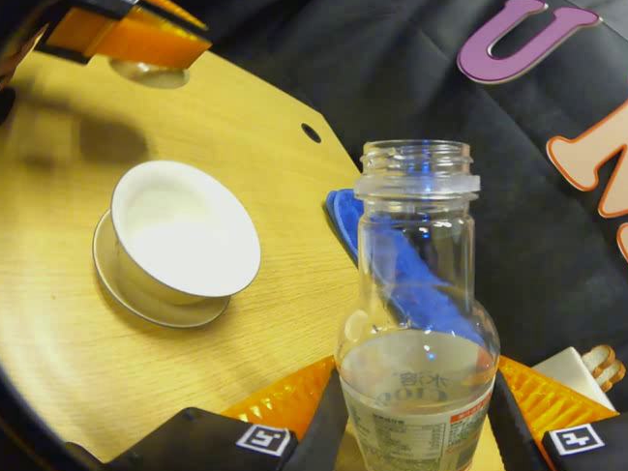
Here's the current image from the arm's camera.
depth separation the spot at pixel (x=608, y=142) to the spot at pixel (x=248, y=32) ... 269 millimetres.
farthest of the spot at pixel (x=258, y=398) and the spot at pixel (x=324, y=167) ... The spot at pixel (x=324, y=167).
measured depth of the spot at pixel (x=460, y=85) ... 439 millimetres.
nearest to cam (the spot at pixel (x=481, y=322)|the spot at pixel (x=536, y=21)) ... The spot at pixel (x=481, y=322).
